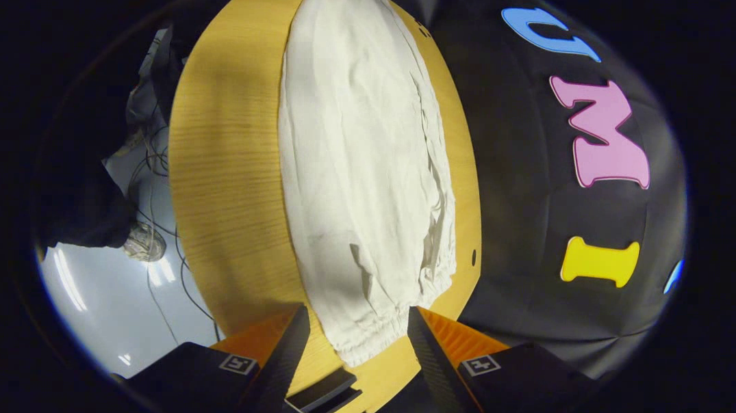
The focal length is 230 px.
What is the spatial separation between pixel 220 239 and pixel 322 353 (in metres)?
0.14

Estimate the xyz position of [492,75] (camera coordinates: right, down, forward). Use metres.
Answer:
(0.440, -0.529, 0.547)

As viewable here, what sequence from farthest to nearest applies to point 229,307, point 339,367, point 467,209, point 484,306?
1. point 484,306
2. point 467,209
3. point 339,367
4. point 229,307

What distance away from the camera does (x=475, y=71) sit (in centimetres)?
58.1

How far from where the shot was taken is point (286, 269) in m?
0.13

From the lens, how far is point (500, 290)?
763mm

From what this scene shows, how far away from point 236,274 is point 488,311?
94.9cm

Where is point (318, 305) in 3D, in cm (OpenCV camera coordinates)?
(-3.7, 8.5, 14.8)

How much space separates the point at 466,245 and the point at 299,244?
19.49 inches

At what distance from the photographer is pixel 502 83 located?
0.54 meters

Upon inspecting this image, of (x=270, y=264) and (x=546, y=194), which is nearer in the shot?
(x=270, y=264)

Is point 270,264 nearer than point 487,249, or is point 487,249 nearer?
point 270,264

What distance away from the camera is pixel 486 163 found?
0.72 metres

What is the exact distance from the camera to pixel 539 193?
0.59m

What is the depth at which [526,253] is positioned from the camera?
0.68 metres

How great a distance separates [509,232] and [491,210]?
123 mm

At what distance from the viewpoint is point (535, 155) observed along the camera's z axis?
57.0cm
